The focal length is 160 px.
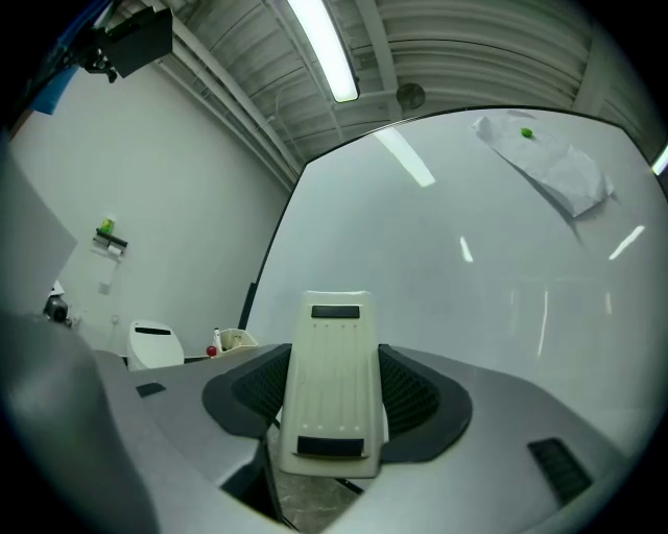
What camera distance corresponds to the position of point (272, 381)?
0.068 metres

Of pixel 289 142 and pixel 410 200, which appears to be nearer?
pixel 410 200

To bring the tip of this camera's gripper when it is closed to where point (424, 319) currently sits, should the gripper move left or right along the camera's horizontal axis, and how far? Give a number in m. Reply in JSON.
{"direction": "right", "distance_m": 0.135}

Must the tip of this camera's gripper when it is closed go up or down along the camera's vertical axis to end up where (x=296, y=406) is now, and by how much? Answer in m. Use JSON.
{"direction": "down", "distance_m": 0.021}

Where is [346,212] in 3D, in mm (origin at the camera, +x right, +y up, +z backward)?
(29, 136, -375)

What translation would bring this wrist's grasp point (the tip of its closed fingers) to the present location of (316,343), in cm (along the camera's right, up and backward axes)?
(-0.4, 0.7, 1.6)

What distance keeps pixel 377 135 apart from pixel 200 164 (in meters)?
1.814

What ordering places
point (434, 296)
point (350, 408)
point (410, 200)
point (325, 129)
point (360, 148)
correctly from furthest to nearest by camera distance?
point (325, 129), point (360, 148), point (410, 200), point (434, 296), point (350, 408)

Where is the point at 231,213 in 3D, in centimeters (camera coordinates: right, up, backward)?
(-121.0, 63.9, -161.2)

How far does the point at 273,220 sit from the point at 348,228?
2.165 m

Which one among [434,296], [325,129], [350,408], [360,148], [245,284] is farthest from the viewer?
[245,284]

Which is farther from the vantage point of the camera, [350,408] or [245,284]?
[245,284]

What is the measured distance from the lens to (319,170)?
0.552 m

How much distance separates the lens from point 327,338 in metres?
0.092

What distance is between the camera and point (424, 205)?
255 millimetres

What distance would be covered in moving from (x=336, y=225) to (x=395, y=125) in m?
0.404

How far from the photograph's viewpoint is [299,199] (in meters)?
0.560

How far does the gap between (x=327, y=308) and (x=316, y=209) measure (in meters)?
0.417

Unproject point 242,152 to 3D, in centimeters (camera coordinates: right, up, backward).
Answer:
(-112.9, 141.9, -153.4)

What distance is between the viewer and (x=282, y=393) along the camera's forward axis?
7.4 cm

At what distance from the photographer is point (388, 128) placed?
401mm

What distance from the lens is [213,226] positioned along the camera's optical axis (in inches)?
57.25

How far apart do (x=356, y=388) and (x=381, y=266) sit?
8.69 inches

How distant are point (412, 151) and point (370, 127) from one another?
1.608m

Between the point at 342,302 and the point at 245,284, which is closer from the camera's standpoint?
the point at 342,302

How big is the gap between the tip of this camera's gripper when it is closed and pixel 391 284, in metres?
0.177

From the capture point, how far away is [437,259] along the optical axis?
21.6cm
